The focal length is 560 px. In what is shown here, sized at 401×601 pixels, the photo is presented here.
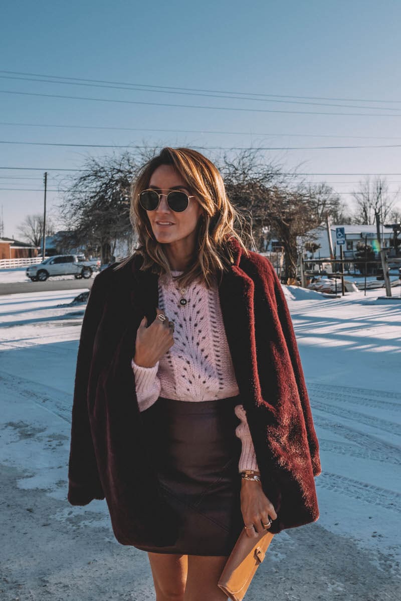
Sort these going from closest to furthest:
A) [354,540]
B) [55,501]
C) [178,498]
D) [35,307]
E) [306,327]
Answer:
[178,498] → [354,540] → [55,501] → [306,327] → [35,307]

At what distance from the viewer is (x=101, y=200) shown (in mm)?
17078

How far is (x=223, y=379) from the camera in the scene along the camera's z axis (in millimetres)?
1749

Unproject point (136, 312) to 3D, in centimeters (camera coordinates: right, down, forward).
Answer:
(-20, 4, 178)

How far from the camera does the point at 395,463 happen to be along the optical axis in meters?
4.03

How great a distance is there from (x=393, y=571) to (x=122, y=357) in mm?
1859

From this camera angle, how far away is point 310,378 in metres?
6.70

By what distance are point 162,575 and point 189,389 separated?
0.63m

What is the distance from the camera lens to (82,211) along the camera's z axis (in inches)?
690

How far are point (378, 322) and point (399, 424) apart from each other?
6.54 metres

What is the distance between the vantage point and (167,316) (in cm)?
182

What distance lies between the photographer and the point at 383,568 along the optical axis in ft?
8.79

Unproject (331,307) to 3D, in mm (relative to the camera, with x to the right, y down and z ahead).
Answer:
(3277, 169, 13945)

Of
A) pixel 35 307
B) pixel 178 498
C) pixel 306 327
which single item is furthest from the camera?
pixel 35 307

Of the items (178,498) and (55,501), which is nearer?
(178,498)

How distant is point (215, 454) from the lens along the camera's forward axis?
1.71m

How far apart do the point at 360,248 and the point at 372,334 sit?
3111 centimetres

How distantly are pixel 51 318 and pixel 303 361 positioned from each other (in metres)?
7.45

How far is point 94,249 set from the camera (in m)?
19.4

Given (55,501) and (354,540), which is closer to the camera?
(354,540)

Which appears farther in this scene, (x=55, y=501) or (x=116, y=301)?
(x=55, y=501)

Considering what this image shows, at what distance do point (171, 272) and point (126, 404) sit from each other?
471 millimetres

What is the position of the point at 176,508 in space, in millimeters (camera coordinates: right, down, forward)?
(-75, 644, 1729)
